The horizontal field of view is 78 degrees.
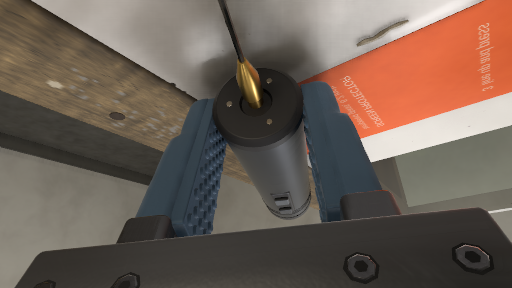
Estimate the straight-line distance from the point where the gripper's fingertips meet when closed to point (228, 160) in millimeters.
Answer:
74

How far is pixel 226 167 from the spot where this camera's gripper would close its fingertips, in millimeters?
85

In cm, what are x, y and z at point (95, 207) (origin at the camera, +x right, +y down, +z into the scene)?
(-103.7, 41.0, 203.5)

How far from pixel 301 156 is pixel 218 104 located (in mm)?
41

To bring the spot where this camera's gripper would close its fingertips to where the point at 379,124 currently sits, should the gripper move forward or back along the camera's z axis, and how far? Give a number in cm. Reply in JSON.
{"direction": "forward", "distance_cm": 3.7}

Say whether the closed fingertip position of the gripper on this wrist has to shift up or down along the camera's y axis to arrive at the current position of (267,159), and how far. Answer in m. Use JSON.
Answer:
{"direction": "down", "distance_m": 0.018}

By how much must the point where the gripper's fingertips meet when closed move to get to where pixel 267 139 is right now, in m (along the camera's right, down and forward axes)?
(0.001, 0.011, -0.022)

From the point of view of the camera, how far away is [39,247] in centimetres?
171.1

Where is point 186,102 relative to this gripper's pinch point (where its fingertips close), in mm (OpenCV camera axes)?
(-31, -4, 9)

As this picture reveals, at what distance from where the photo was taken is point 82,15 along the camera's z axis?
0.286 ft

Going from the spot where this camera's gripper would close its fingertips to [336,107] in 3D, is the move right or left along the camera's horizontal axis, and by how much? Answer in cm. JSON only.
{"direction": "right", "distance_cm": 2.2}

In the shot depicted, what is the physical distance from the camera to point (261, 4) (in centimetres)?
8.8

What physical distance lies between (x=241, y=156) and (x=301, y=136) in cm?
2.3

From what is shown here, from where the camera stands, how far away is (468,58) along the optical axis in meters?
0.115

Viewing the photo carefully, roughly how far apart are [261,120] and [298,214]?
0.376 feet

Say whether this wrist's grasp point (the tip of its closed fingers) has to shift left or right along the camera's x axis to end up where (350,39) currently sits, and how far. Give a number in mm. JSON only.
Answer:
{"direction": "right", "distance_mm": 28}

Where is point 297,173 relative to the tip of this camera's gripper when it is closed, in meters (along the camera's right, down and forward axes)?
(0.016, 0.025, 0.015)

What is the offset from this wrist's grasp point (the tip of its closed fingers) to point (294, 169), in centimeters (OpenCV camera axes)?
(1.3, 2.3, 0.9)

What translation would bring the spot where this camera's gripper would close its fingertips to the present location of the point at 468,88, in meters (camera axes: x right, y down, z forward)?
(0.087, -0.011, 0.013)

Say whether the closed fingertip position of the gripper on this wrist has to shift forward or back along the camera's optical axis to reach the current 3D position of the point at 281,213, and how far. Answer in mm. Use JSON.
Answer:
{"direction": "forward", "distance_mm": 56}
